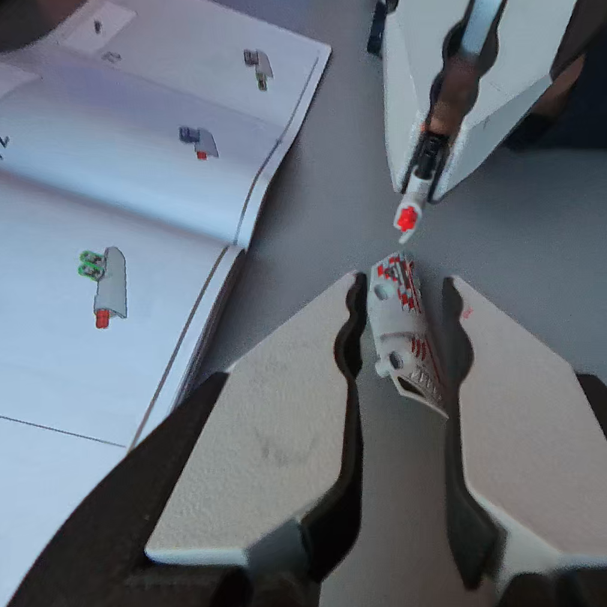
<question>From the camera, how far is the grey tabletop near <548, 247>? A rough figure will do. Tell me briefly.</question>
<answer>Estimated at 257 millimeters.</answer>
<question>depth of the open instruction booklet near <37, 247>
A rough figure will do. Tell me briefly.</question>
<answer>Approximately 183 millimeters.</answer>
<question>From where this photo was taken, how far away is point <606, 418>? A rough figure will do. Tell me briefly.</question>
<answer>Looks like 74 millimeters.</answer>
